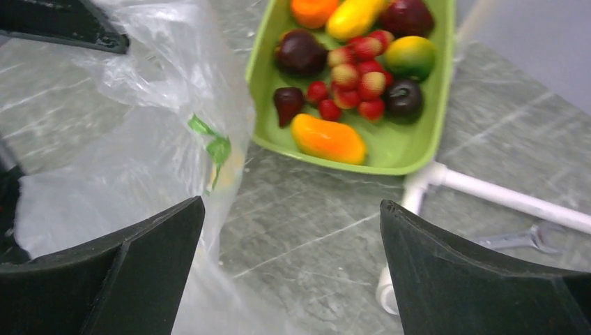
Prompt: After exchanging the two side halves of this picture, would the right half contain the part of the lime green tray at pixel <403, 146>?
A: no
B: yes
Response: A

Prompt: If the gripper sweeps from the far left of the camera view to the far right, does it pass the maroon apple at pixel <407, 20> after or before passing its current position?
A: after
B: before
Response: A

